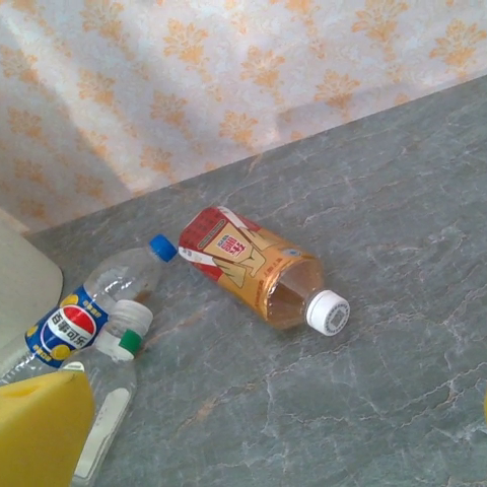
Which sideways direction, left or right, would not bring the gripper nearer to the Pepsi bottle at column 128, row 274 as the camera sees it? right
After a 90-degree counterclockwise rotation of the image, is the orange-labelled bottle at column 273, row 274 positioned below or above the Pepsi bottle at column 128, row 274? above
